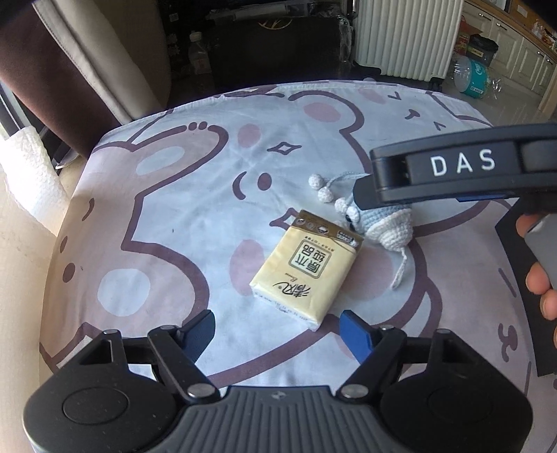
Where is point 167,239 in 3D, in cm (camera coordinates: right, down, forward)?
(-10.1, -1.4, 22.6)

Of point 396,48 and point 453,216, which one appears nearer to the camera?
point 453,216

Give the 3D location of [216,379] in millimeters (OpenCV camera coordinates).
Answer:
(-44, 89, 167)

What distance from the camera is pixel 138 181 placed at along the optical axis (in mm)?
270

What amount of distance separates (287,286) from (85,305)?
20.1cm

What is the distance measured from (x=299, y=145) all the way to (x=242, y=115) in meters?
0.099

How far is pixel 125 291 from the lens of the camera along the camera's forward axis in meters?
0.205

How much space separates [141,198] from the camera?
255 millimetres

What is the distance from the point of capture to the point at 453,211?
0.734ft

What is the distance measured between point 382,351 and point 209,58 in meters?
0.698

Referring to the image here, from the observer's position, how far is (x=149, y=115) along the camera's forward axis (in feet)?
1.150

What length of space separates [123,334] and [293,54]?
2.246 feet

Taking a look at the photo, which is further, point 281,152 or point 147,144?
point 147,144

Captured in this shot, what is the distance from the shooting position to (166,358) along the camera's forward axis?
75 millimetres

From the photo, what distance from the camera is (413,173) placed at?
6.7cm

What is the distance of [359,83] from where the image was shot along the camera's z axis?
328mm

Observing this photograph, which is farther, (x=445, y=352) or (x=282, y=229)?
(x=282, y=229)

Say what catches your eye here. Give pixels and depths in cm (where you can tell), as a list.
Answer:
- bear-print cloth (174, 209): 24.2 cm
- black box (522, 279)
